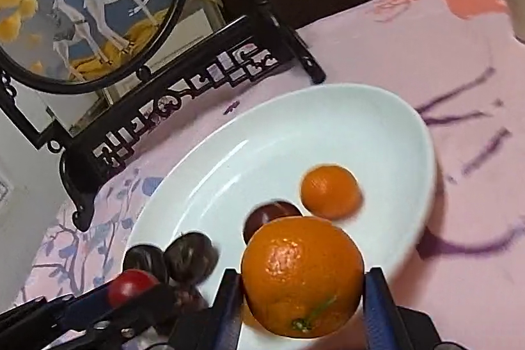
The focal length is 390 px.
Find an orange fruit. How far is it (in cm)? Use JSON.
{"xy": [302, 269], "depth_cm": 11.2}
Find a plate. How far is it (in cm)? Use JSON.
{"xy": [256, 159], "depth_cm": 36.0}
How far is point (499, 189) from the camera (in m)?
0.218
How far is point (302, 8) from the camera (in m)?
1.109
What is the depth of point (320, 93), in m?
0.342
